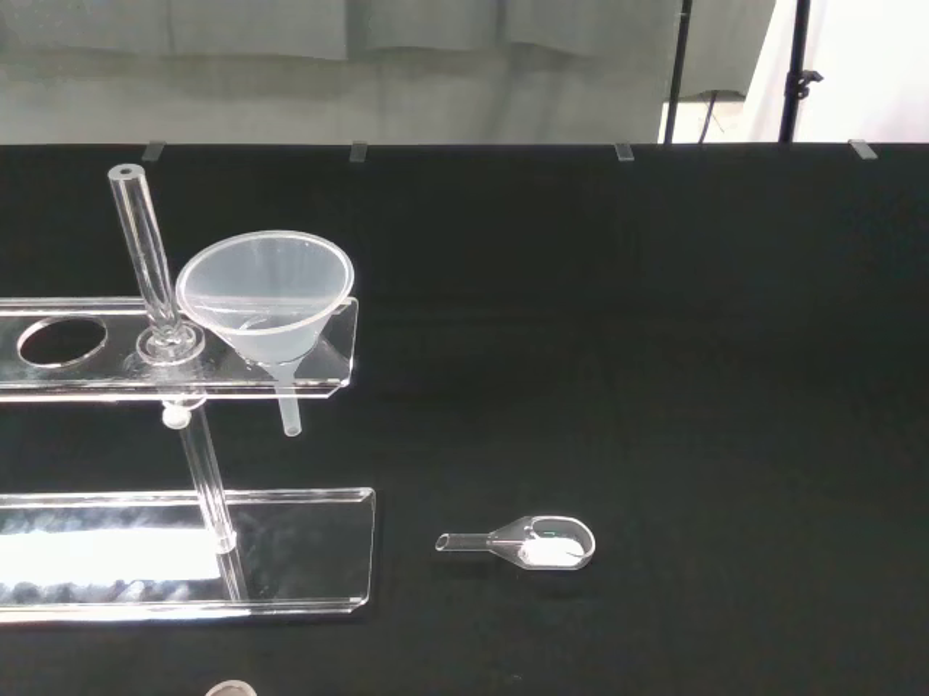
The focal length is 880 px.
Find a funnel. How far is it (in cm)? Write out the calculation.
Pixel: (267, 296)
Edge pixels: (236, 353), (348, 258)
Span in the image = √((348 - 236)² + (353 - 258)²) = 147 px
Physical span ≈ 7.5 cm
Distance = focal length · physical span / span in the image = 880 · 7.5 / 147 = 44.9 cm
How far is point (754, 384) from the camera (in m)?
0.74
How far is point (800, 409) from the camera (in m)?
0.71
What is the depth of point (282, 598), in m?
0.57
